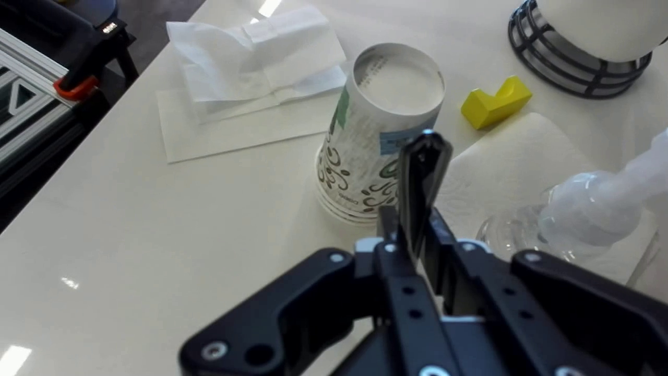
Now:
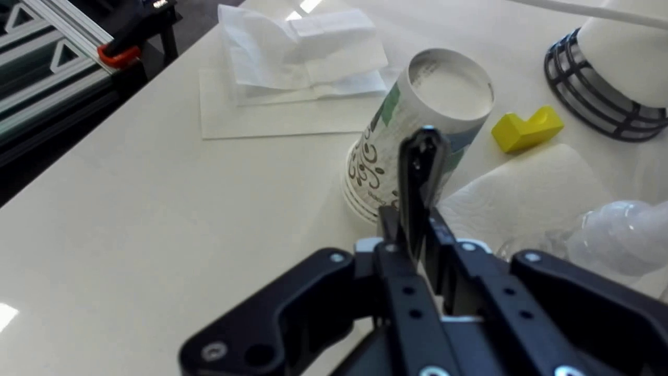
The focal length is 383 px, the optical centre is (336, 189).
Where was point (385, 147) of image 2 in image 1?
[346, 149]
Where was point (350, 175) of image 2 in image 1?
[320, 179]
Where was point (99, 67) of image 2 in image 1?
[58, 102]
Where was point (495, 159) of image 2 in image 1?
[467, 137]
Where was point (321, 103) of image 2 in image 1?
[284, 108]
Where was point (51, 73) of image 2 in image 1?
[10, 116]
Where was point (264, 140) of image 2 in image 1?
[231, 154]
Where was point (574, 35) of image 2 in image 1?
[533, 0]
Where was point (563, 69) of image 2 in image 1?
[527, 35]
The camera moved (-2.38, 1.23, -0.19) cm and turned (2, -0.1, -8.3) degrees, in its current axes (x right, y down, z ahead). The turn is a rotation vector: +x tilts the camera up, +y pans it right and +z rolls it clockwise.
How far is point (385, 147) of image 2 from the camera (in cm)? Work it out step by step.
Match in image 1: (346, 149)
Lens distortion: small
Corrected for the turn = (346, 149) rotated by (-2, 0.1, 8.3) degrees = (351, 164)
Disparity in x = 351 - 385 = -34 px
Pixels from centre = 351 - 336 = 15 px
Depth = (focal length · move right - pixels from centre · move ahead) / disparity = (383 · (-2.38) - 15 · (-0.19)) / (-34) = (-911.54 - (-2.85)) / (-34) = -908.69 / (-34) = 26.7 cm
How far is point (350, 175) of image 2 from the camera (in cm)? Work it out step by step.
Match in image 1: (320, 179)
Lens distortion: small
Corrected for the turn = (320, 179) rotated by (-2, 0.1, 8.3) degrees = (321, 190)
Disparity in x = 321 - 350 = -29 px
Pixels from centre = 321 - 336 = -15 px
Depth = (focal length · move right - pixels from centre · move ahead) / disparity = (383 · (-2.38) - (-15) · (-0.19)) / (-29) = (-911.54 - 2.85) / (-29) = -914.39 / (-29) = 31.5 cm
